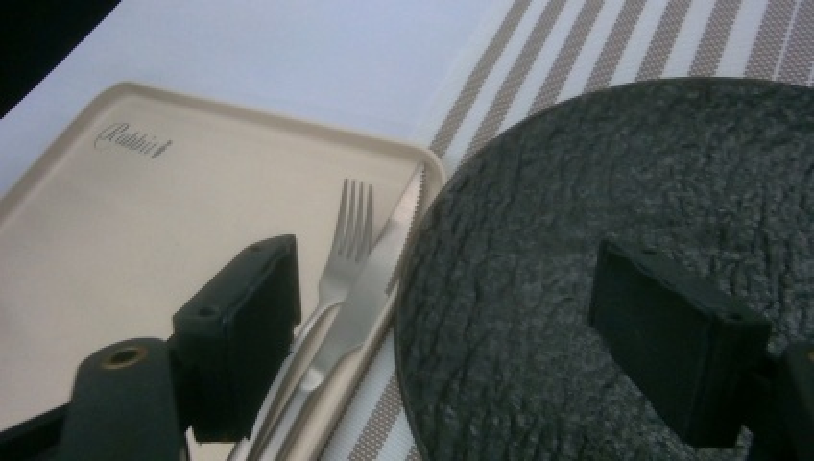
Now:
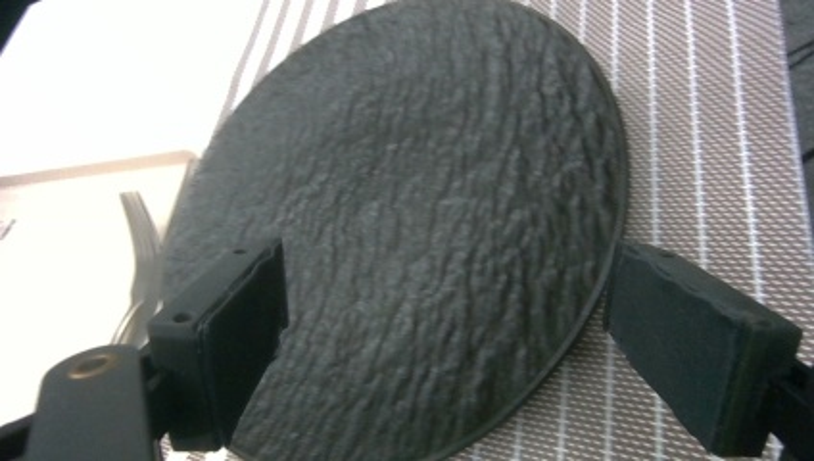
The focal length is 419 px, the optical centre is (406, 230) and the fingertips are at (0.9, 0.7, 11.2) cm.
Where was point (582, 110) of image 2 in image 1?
out of view
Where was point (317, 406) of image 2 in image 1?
out of view
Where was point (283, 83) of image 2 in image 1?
[572, 121]
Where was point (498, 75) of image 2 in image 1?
out of view
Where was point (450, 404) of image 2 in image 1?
out of view
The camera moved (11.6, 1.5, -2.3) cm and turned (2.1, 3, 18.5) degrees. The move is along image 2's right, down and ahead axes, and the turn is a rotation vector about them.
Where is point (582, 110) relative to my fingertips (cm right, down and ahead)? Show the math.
In image 1: out of view, so can't triangulate
Depth by eye ~ 14.3 cm
Right of the camera = (x - centre x) * depth / focal length = (582 - 406) * 14.3 / 419 = 6.0 cm
Down from the camera = (y - centre y) * depth / focal length = (110 - 230) * 14.3 / 419 = -4.1 cm
From the fingertips = (right, down, depth) - fingertips = (6.0, -4.1, 14.3) - (0.9, 0.7, 11.2) = (5.1, -4.8, 3.1) cm
Between the fingers? no
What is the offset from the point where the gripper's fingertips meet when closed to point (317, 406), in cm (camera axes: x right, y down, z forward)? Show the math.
In image 1: out of view, so can't triangulate
Depth by eye ~ 15.2 cm
Right of the camera = (x - centre x) * depth / focal length = (317 - 406) * 15.2 / 419 = -3.2 cm
Down from the camera = (y - centre y) * depth / focal length = (406 - 230) * 15.2 / 419 = 6.4 cm
From the fingertips = (right, down, depth) - fingertips = (-3.2, 6.4, 15.2) - (0.9, 0.7, 11.2) = (-4.1, 5.7, 4.0) cm
Between the fingers? no
